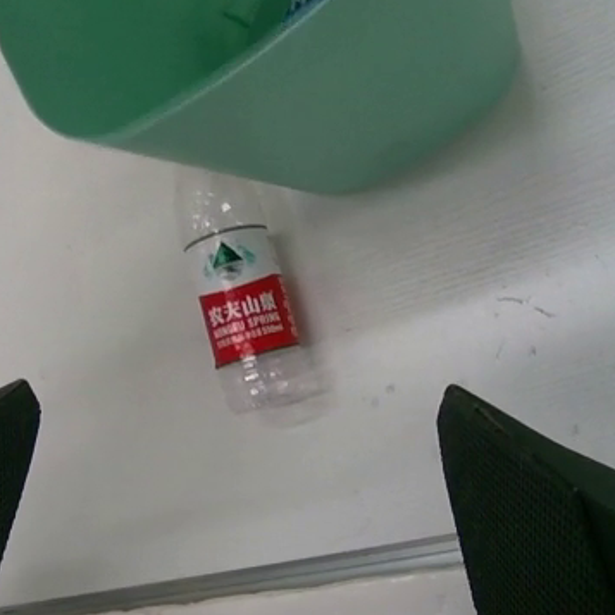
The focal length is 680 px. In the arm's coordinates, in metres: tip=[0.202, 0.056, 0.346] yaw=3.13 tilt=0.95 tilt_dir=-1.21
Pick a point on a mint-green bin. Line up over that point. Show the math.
Mint-green bin: pixel (178, 66)
Where the gripper would land: (485, 337)
Gap right in the image ≈ -0.159 m
Gap up in the image ≈ 0.162 m
Image right, in the arm's axes = (cos(yaw), sin(yaw)) = (cos(3.13), sin(3.13)) = (-1.000, 0.012)
Image up, in the arm's axes = (-sin(yaw), cos(yaw)) = (-0.012, -1.000)
Move = gap right × image right + gap up × image up = -0.159 × (-1.000, 0.012) + 0.162 × (-0.012, -1.000) = (0.157, -0.164) m
Target = tip + move = (0.202, 0.056) + (0.157, -0.164) = (0.359, -0.108) m
Length of the move = √(0.157² + (-0.164)²) = 0.227 m
Already lined up (within 0.02 m)? 0.227 ≥ 0.02, so no
